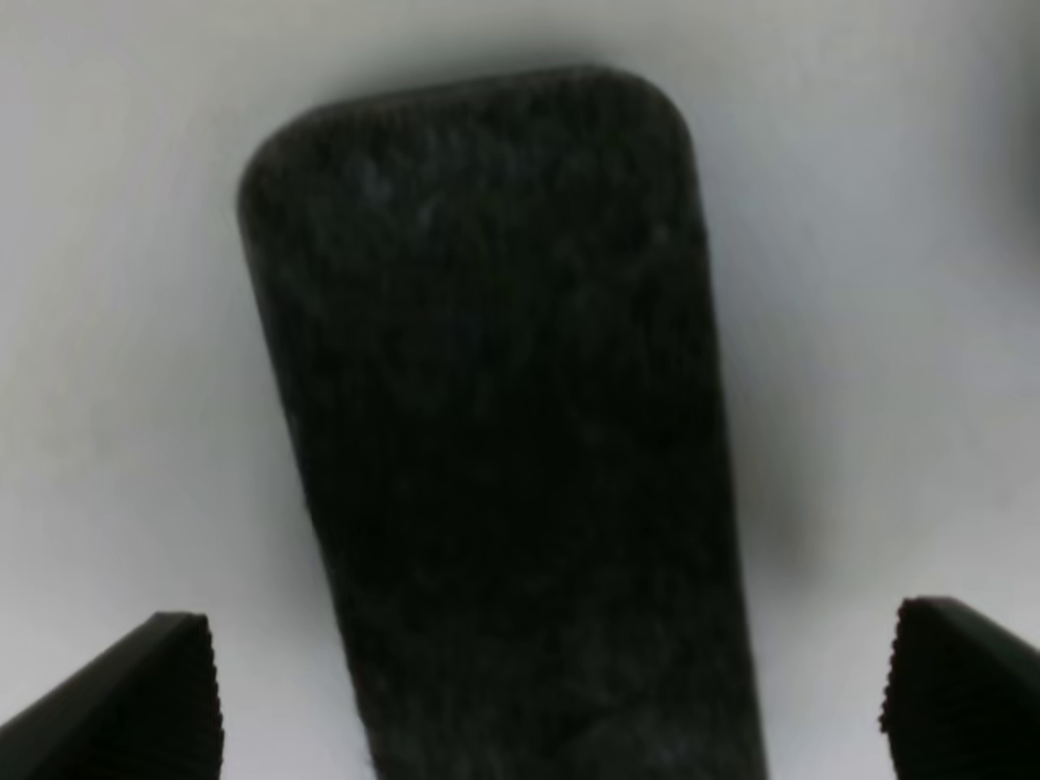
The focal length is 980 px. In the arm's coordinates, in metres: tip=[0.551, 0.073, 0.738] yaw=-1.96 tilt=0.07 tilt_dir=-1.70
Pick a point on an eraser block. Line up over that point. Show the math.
Eraser block: pixel (504, 424)
Where the gripper would land: (553, 621)
Gap right in the image ≈ -0.005 m
Gap up in the image ≈ 0.026 m
Image right, in the arm's axes = (cos(yaw), sin(yaw)) = (cos(-1.96), sin(-1.96)) = (-0.379, -0.925)
Image up, in the arm's axes = (-sin(yaw), cos(yaw)) = (0.925, -0.379)
Move = gap right · image right + gap up · image up = -0.005 · (-0.379, -0.925) + 0.026 · (0.925, -0.379) = (0.026, -0.005) m
Goal = tip + move = (0.551, 0.073) + (0.026, -0.005) = (0.577, 0.068) m
Length of the move = √(0.026² + (-0.005)²) = 0.026 m
Lined up before the move (within 0.02 m)? 0.026 ≥ 0.02, so no
